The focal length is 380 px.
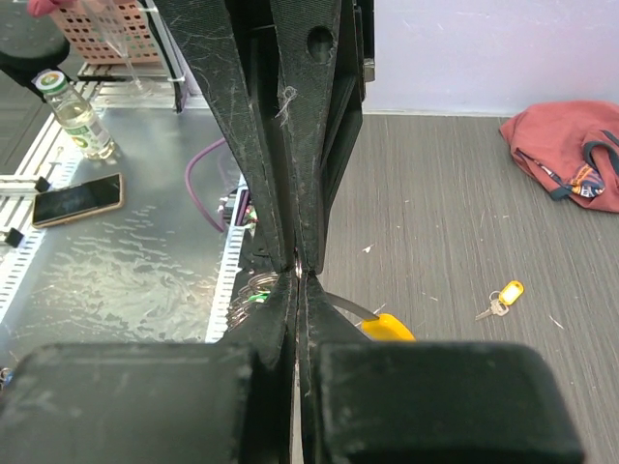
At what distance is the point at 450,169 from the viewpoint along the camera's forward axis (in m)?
0.69

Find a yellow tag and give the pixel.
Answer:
(503, 296)

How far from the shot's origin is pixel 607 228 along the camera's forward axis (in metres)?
0.61

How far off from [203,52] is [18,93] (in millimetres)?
2529

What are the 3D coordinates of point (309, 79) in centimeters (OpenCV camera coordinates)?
(0.2, -4.7, 11.3)

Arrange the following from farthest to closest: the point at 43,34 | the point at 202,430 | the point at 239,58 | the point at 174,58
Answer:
1. the point at 43,34
2. the point at 174,58
3. the point at 239,58
4. the point at 202,430

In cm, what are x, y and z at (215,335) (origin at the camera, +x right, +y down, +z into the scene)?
(-13.2, 14.8, 56.3)

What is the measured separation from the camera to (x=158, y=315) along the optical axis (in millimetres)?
583

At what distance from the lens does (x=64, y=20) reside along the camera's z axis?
80.7 centimetres

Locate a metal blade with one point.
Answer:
[352,307]

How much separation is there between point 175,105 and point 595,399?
2.880 feet

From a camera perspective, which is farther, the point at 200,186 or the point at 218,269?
the point at 200,186

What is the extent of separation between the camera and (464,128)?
0.74 meters

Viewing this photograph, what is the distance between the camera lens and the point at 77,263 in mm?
637

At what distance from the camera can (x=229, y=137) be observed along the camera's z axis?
12.5 centimetres

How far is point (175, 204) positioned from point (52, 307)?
25.6 centimetres

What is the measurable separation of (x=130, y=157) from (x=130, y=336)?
14.70 inches

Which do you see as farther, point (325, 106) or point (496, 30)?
point (496, 30)

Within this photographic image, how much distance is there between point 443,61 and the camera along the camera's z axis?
0.72 metres
